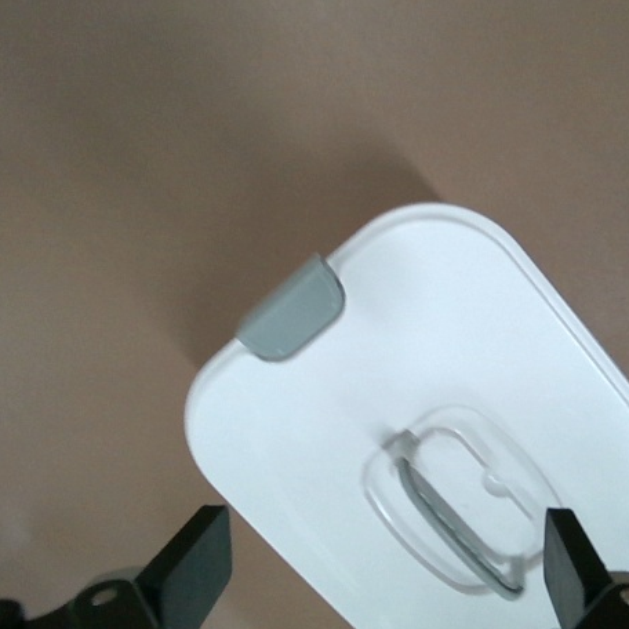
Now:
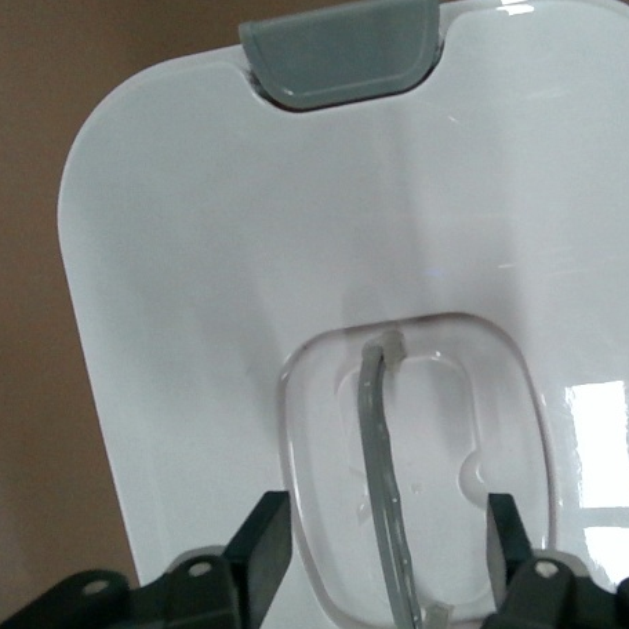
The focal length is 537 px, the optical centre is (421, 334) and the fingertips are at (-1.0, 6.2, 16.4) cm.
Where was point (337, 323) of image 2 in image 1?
[374, 446]
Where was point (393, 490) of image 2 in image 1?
[448, 520]
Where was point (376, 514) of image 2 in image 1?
[443, 538]
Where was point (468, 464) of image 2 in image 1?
[484, 478]
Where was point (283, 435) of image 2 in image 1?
[378, 511]
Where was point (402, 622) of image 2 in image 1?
[489, 582]
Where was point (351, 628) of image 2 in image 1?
[471, 590]
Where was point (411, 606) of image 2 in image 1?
[491, 571]
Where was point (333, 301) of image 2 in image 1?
[364, 438]
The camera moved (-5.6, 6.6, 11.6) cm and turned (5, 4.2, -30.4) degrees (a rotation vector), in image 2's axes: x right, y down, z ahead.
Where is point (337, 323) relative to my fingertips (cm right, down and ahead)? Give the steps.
Same point in image 1: (374, 446)
Lens distortion: small
Without the rotation = (374, 446) rotated by (-5, -4.2, 30.4) degrees = (270, 444)
Disparity in y = 444 − 323 = 121 px
Pixels from centre = 444 − 334 = 110 px
Depth = (focal length × move down − pixels from centre × move ahead) / disparity = (537 × 6.6 − 110 × 11.6) / 121 = (3544.2 − 1276) / 121 = 2268.2 / 121 = 18.7 cm
Right of the camera = (x − centre x) × depth / focal length = (337 − 421) × 18.7 / 537 = -2.9 cm
Down from the camera = (y − centre y) × depth / focal length = (323 − 334) × 18.7 / 537 = -0.4 cm
Offset = (right, down, depth) − fingertips = (-2.9, -0.4, 18.7) − (-1.0, 6.2, 16.4) = (-1.9, -6.6, 2.3) cm
Is that point where the fingertips would close? no
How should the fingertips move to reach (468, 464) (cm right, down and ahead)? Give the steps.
Same point in image 1: (484, 478)
Lens distortion: small
Without the rotation = (484, 478) rotated by (-5, -4.2, 30.4) degrees = (351, 530)
Disparity in x = 351 − 468 = -117 px
Pixels from centre = 351 − 421 = -70 px
Depth = (focal length × move right − pixels from centre × move ahead) / disparity = (537 × (-5.6) − (-70) × 11.6) / (-117) = (-3007.2 − (-812)) / (-117) = -2195.2 / (-117) = 18.8 cm
Right of the camera = (x − centre x) × depth / focal length = (468 − 421) × 18.8 / 537 = 1.6 cm
Down from the camera = (y − centre y) × depth / focal length = (464 − 334) × 18.8 / 537 = 4.6 cm
Offset = (right, down, depth) − fingertips = (1.6, 4.6, 18.8) − (-1.0, 6.2, 16.4) = (2.6, -1.6, 2.4) cm
Is that point where the fingertips would close? no
